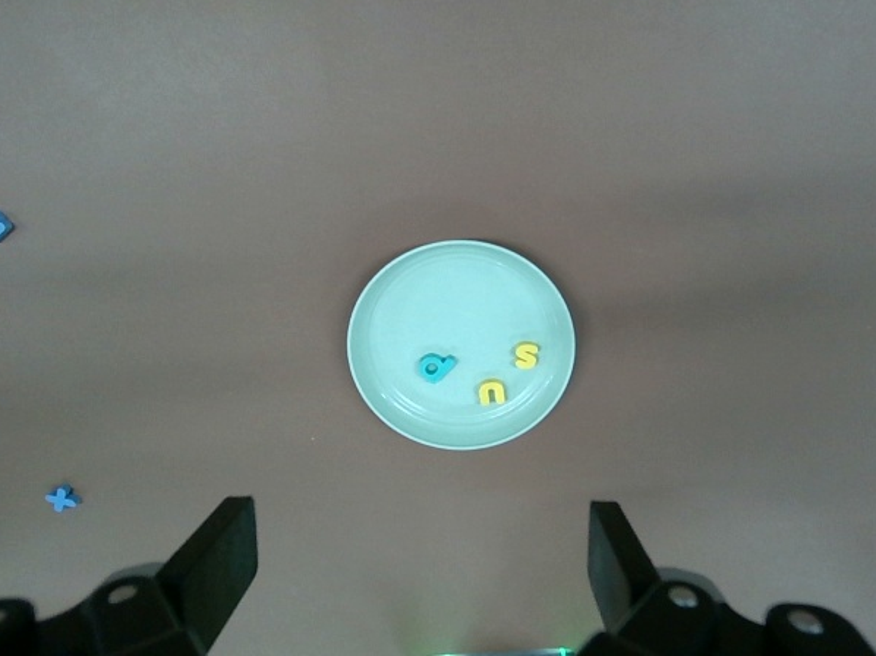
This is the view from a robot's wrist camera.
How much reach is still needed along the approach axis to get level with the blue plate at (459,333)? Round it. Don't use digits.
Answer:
thirty-five centimetres
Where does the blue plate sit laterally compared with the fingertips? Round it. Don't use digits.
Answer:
one centimetre to the right
